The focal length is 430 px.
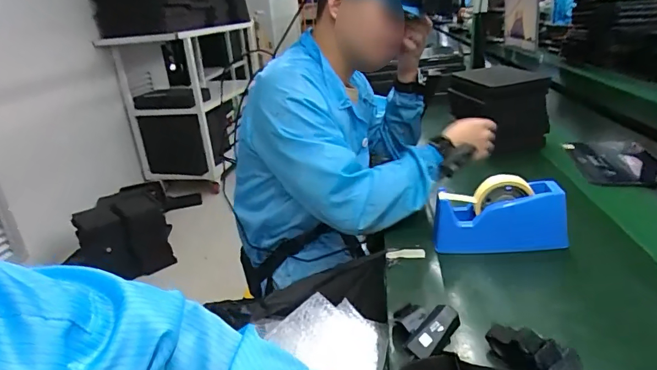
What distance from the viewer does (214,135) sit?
9.166ft

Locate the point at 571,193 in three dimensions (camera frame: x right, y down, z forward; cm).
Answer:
(45.3, 1.6, 81.1)

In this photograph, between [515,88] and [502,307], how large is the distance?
0.679 metres

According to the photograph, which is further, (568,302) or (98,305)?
(568,302)

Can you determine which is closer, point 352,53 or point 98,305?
point 98,305

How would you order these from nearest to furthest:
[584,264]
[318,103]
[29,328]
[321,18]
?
[29,328]
[584,264]
[318,103]
[321,18]

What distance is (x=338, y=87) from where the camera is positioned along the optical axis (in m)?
0.865

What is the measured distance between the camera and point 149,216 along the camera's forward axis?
2.180 meters

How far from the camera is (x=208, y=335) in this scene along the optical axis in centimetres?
34.7

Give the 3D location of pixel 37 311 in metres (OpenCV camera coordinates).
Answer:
(-0.183, 0.079, 0.273)

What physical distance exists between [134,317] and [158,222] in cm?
198.9

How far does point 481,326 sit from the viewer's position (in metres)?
0.542

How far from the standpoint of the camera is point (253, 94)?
2.750ft

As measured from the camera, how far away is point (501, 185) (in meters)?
0.685

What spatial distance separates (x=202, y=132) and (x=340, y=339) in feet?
7.710

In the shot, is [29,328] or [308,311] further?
[308,311]

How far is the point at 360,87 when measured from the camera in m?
1.026

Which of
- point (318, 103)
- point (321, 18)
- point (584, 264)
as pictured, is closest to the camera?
point (584, 264)

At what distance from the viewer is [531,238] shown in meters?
0.673

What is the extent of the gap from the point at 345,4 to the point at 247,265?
605 mm

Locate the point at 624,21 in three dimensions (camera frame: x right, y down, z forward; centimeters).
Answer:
(124.5, -68.5, 182.6)

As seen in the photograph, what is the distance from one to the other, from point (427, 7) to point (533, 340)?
613 mm

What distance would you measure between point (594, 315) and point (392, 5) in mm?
566
